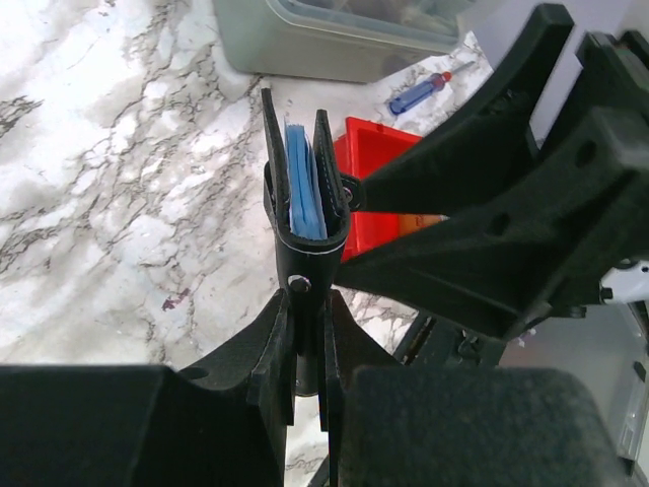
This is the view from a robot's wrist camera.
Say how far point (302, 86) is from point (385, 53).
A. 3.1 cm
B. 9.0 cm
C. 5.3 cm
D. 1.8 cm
B. 9.0 cm
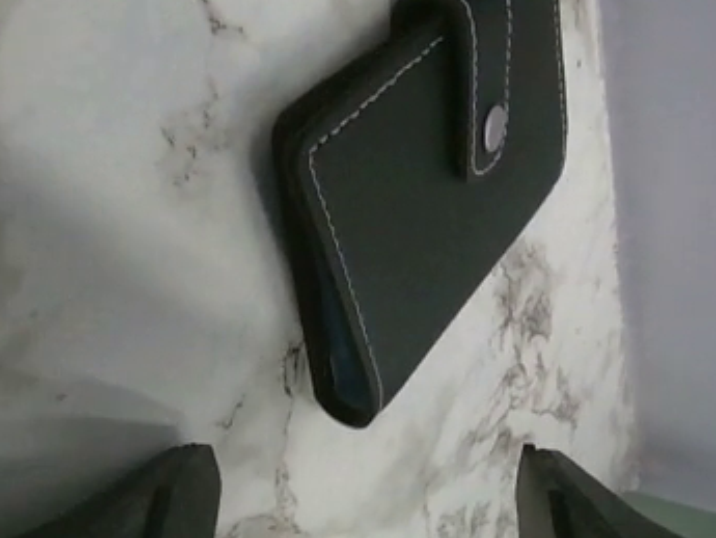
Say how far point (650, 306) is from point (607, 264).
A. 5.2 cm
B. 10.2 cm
B. 10.2 cm
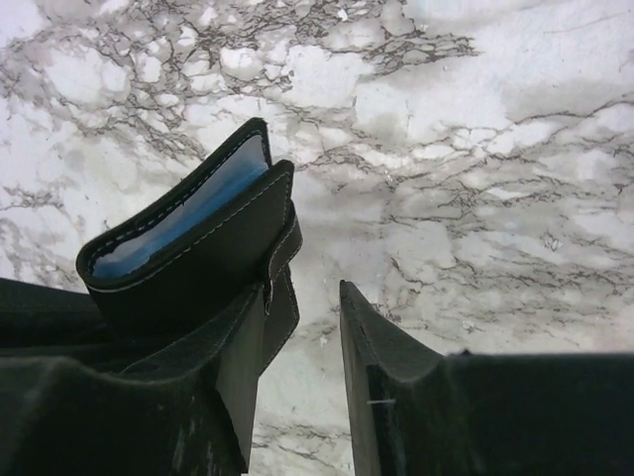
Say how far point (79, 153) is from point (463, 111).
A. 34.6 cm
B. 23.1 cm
A. 34.6 cm
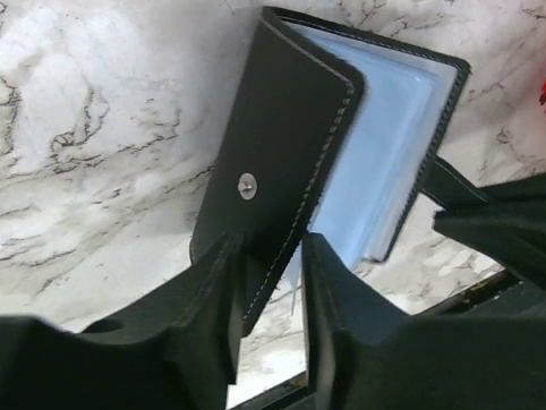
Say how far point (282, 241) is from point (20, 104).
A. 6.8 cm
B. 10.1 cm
B. 10.1 cm
